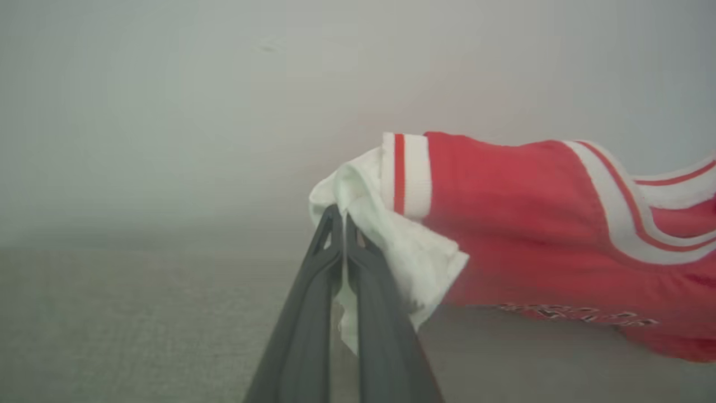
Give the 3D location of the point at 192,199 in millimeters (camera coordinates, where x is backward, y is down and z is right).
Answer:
(-349, 7, -210)

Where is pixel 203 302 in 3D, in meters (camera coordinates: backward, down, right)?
(-0.235, 0.094, -0.133)

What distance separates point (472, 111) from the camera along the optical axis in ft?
1.040

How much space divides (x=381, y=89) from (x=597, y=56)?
9.71 inches

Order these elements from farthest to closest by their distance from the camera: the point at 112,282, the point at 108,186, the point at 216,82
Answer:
the point at 108,186, the point at 216,82, the point at 112,282

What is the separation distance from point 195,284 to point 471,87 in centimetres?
34.1

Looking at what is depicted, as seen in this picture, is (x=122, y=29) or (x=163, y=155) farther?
(x=163, y=155)

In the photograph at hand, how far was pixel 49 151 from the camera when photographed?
30.1cm

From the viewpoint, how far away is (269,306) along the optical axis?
243 millimetres

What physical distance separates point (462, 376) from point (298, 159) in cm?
26.9

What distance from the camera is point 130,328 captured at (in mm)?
200

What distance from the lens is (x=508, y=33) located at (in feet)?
0.907

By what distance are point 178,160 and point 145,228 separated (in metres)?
0.126

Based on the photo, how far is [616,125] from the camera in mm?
342

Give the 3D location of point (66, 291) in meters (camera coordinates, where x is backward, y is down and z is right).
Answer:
(-0.217, 0.082, -0.243)

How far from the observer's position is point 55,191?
328 millimetres

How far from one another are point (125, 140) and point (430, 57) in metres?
0.349

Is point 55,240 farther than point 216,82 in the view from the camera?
Yes

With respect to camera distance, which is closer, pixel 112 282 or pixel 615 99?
pixel 112 282

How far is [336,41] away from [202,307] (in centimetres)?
27.3

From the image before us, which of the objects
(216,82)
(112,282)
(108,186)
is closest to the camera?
(112,282)

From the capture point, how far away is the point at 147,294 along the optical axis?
9.13 inches

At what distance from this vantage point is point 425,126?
322 millimetres
